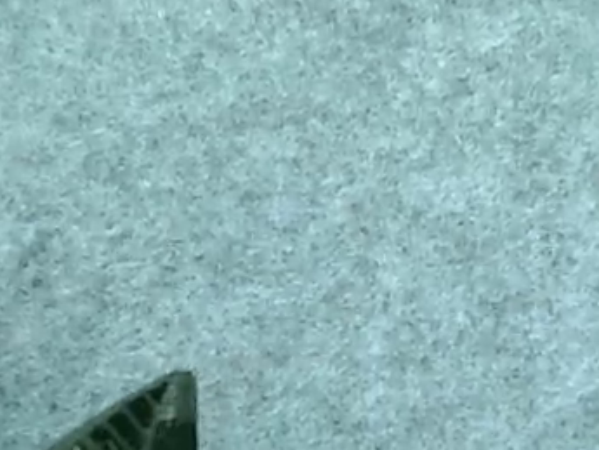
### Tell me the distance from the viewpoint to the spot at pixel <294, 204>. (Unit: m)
0.193 m

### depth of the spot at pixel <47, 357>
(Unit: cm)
17.2 cm

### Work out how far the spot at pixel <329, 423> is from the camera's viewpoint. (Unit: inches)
7.0 in

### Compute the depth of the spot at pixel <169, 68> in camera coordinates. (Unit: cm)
19.9 cm

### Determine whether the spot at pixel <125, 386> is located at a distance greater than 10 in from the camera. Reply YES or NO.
NO

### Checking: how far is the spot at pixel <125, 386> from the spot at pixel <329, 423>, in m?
0.047 m

